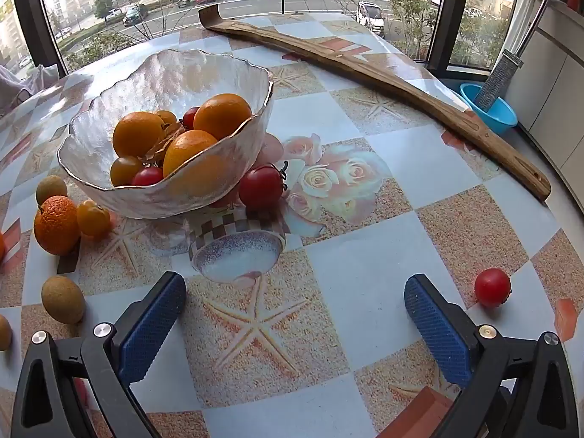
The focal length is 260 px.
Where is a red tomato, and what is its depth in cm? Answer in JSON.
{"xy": [260, 187], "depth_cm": 12.7}
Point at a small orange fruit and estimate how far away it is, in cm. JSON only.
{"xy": [93, 218], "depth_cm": 11.6}
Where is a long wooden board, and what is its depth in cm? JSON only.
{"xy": [376, 71], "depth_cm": 20.6}
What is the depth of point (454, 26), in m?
0.855
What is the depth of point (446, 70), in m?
1.061
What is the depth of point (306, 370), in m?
0.091
